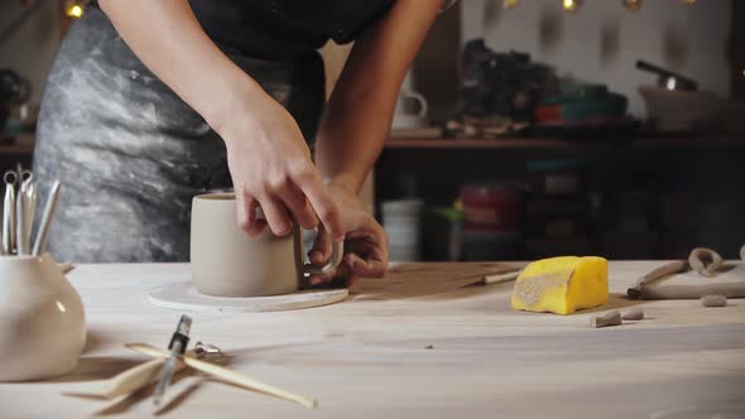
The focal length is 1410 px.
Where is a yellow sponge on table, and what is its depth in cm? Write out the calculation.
Pixel: (562, 285)
Edge pixels: (513, 293), (606, 277)
Size in pixels = √((606 − 513)² + (293 − 277)²) = 94 px
Actual size ≈ 7.8 cm
Distance from the camera = focal length × actual size / size in pixels = 1410 × 7.8 / 94 = 117.0 cm
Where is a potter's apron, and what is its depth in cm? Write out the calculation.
Pixel: (138, 147)
Edge pixels: (42, 200), (312, 51)
Size in pixels = √((312 − 42)² + (200 − 51)²) = 308 px
Actual size ≈ 35.4 cm
Distance from the camera = focal length × actual size / size in pixels = 1410 × 35.4 / 308 = 162.1 cm
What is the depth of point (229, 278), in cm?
117.8
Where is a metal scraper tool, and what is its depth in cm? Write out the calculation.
Pixel: (174, 355)
Edge pixels: (155, 405), (187, 316)
Size in pixels = √((187 − 155)² + (405 − 316)²) = 95 px
Actual size ≈ 6.6 cm
Distance from the camera = focal length × actual size / size in pixels = 1410 × 6.6 / 95 = 98.0 cm
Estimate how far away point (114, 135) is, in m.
1.614
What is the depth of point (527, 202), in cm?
279.1
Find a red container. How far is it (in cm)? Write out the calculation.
Pixel: (493, 206)
Edge pixels: (464, 203), (522, 208)
Size in pixels = √((522 − 464)² + (208 − 203)²) = 58 px
Actual size ≈ 11.5 cm
Distance from the camera = focal length × actual size / size in pixels = 1410 × 11.5 / 58 = 279.6 cm
